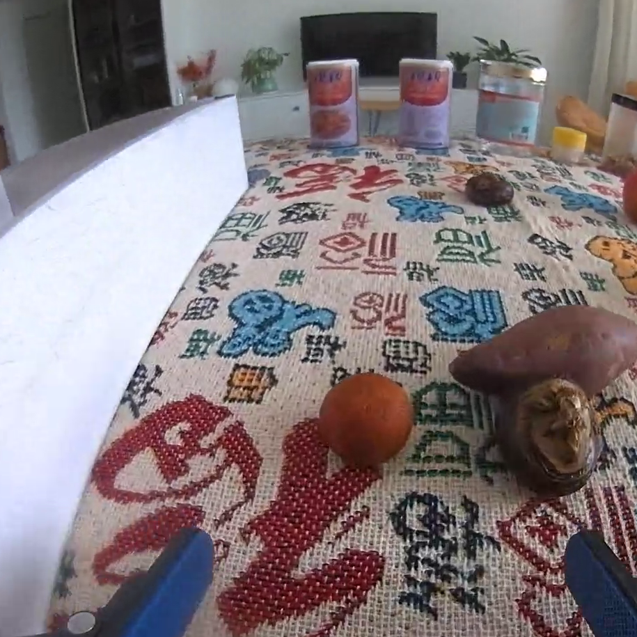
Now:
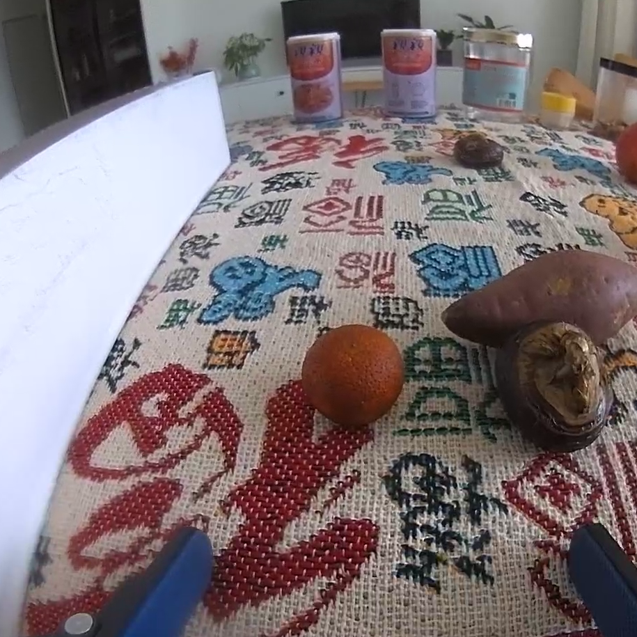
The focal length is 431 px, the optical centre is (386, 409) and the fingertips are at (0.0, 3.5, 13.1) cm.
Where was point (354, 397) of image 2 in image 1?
[367, 441]
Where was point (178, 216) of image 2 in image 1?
[198, 244]
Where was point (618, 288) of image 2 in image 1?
[614, 342]
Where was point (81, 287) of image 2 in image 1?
[106, 315]
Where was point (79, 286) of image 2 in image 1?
[105, 313]
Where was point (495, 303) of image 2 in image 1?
[498, 357]
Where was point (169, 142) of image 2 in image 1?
[192, 171]
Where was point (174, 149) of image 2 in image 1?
[196, 178]
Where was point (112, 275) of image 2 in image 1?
[135, 302]
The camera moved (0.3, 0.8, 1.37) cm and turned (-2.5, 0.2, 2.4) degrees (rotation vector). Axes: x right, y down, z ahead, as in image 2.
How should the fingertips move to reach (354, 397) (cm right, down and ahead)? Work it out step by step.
In image 1: (367, 441)
Lens distortion: small
Corrected for the turn = (367, 441) rotated by (2.5, -0.2, -2.4) degrees = (366, 423)
Disparity in y = 423 - 397 = 26 px
Pixels from centre = 423 - 409 = 14 px
Depth = (focal length × move down - pixels from centre × move ahead) / disparity = (431 × 0.8 - 14 × 1.37) / 26 = (344.8 - 19.18) / 26 = 325.62 / 26 = 12.5 cm
Right of the camera = (x - centre x) × depth / focal length = (354 - 386) × 12.5 / 431 = -0.9 cm
Down from the camera = (y - centre y) × depth / focal length = (397 - 409) × 12.5 / 431 = -0.3 cm
Offset = (right, down, depth) - fingertips = (-0.9, -0.3, 12.5) - (0.0, 3.5, 13.1) = (-0.9, -3.8, -0.6) cm
Between the fingers? no
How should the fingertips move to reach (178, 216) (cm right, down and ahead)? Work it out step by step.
In image 1: (198, 244)
Lens distortion: too large to triangulate
Depth by eye ≈ 24.1 cm
Right of the camera ≈ -13.8 cm
Down from the camera ≈ -12.8 cm
Offset = (right, down, depth) - fingertips = (-13.8, -12.8, 24.1) - (0.0, 3.5, 13.1) = (-13.8, -16.3, 11.0) cm
Between the fingers? no
